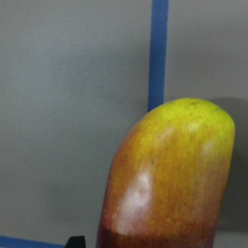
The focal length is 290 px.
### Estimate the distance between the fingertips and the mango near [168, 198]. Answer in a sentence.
The mango near [168, 198] sits 42 millimeters from the gripper's fingertips.

